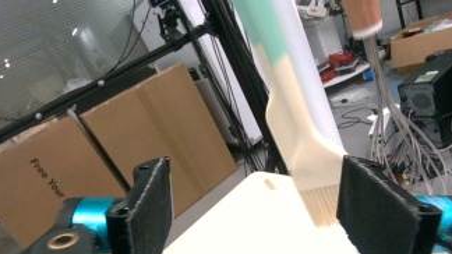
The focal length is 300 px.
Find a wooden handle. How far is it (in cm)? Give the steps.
Pixel: (360, 16)
Edge pixels: (349, 20), (379, 15)
Span in pixels = sqrt((379 - 349)**2 + (20 - 15)**2) = 30 px
True span ~ 1.5 cm
Depth = focal length * true span / span in pixels = 300 * 1.5 / 30 = 15.0 cm
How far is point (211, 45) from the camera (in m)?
1.609
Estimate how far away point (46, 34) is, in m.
2.396
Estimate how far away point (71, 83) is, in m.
2.532
